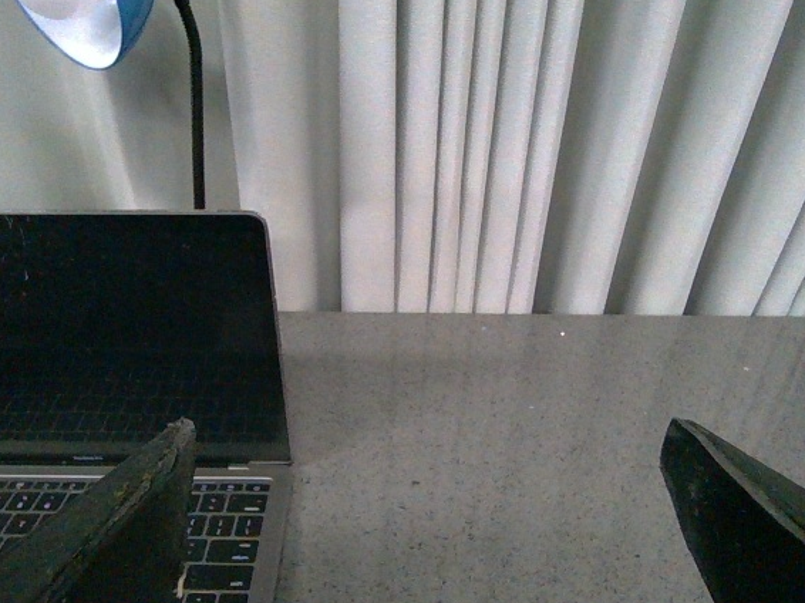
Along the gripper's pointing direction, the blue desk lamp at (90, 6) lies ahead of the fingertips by 0.326 m.
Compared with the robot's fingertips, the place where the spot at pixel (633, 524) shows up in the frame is lower.
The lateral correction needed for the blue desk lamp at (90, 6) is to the left.
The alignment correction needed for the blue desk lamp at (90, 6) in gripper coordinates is 0.189 m left and 0.058 m up.
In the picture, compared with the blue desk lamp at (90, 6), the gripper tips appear lower.
